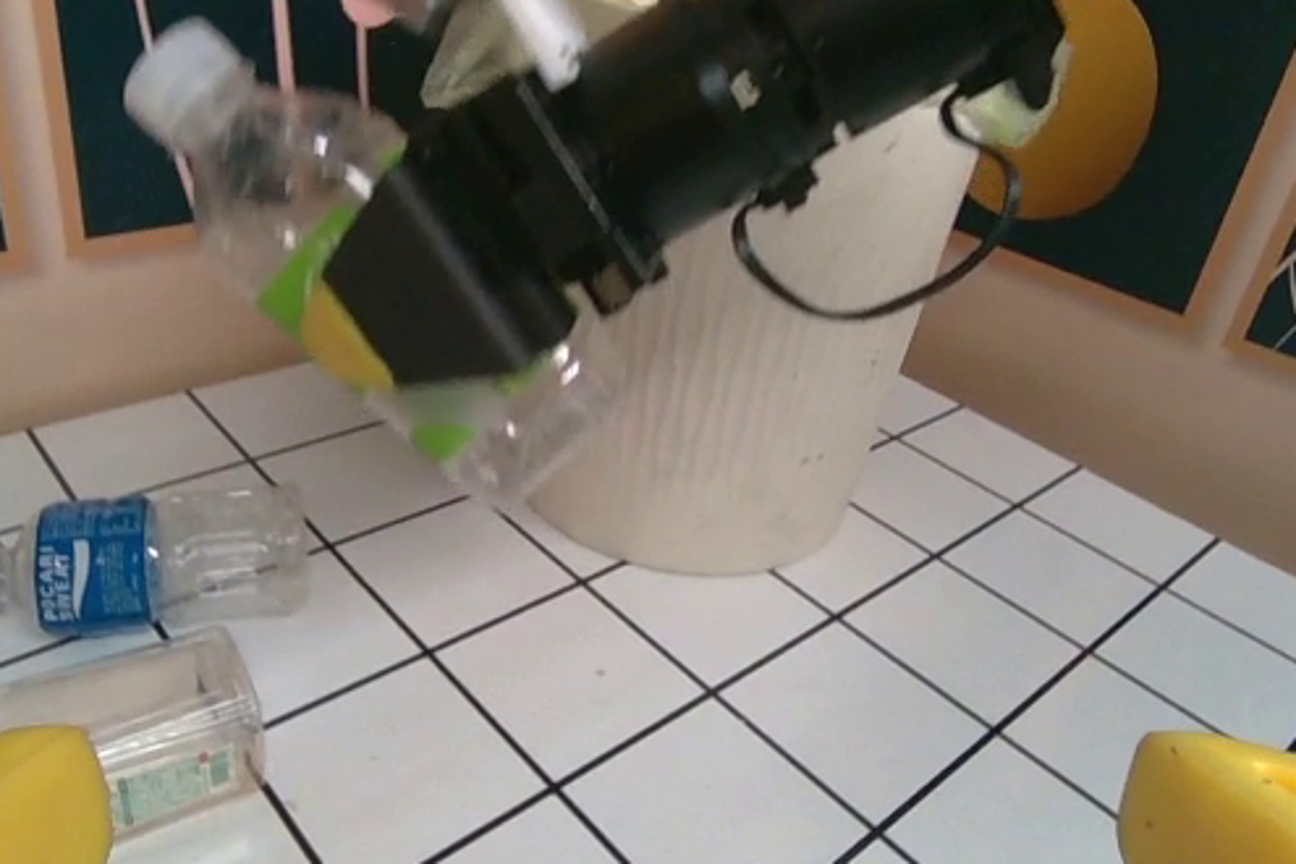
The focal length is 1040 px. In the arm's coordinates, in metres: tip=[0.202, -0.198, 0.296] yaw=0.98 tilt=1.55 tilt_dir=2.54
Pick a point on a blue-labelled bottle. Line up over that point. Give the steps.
Blue-labelled bottle: at (121, 558)
Going straight down, the gripper lands: below the picture
Offset right in the picture: about -0.191 m
Offset up in the picture: about 0.311 m
Picture right, in the arm's axes = (cos(yaw), sin(yaw)) = (cos(0.98), sin(0.98)) = (0.557, 0.830)
Picture up, in the arm's axes = (-sin(yaw), cos(yaw)) = (-0.830, 0.557)
Move = offset right * picture right + offset up * picture up = -0.191 * (0.557, 0.830) + 0.311 * (-0.830, 0.557) = (-0.365, 0.015) m
Goal = tip + move = (0.202, -0.198) + (-0.365, 0.015) = (-0.163, -0.183) m
Length of the move = sqrt((-0.365)^2 + 0.015^2) = 0.365 m
Lined up before the move (within 0.02 m)? 0.365 >= 0.02, so no
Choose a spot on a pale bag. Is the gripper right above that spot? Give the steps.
Pale bag: at (789, 373)
Going straight down, the gripper lands: below the picture
Offset right in the picture: about 0.105 m
Offset up in the picture: about 0.379 m
Picture right, in the arm's axes = (cos(yaw), sin(yaw)) = (cos(0.98), sin(0.98)) = (0.557, 0.830)
Picture up, in the arm's axes = (-sin(yaw), cos(yaw)) = (-0.830, 0.557)
Move = offset right * picture right + offset up * picture up = 0.105 * (0.557, 0.830) + 0.379 * (-0.830, 0.557) = (-0.256, 0.298) m
Goal = tip + move = (0.202, -0.198) + (-0.256, 0.298) = (-0.054, 0.100) m
Length of the move = sqrt((-0.256)^2 + 0.298^2) = 0.393 m
Lined up (within 0.02 m)? 0.393 >= 0.02, so no
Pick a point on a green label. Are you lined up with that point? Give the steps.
Green label: at (299, 284)
Going straight down, the gripper lands: below the picture
Offset right in the picture: about -0.081 m
Offset up in the picture: about 0.201 m
Picture right, in the arm's axes = (cos(yaw), sin(yaw)) = (cos(0.98), sin(0.98)) = (0.557, 0.830)
Picture up, in the arm's axes = (-sin(yaw), cos(yaw)) = (-0.830, 0.557)
Move = offset right * picture right + offset up * picture up = -0.081 * (0.557, 0.830) + 0.201 * (-0.830, 0.557) = (-0.212, 0.045) m
Goal = tip + move = (0.202, -0.198) + (-0.212, 0.045) = (-0.010, -0.153) m
Length of the move = sqrt((-0.212)^2 + 0.045^2) = 0.217 m
Lined up (within 0.02 m)? 0.217 >= 0.02, so no
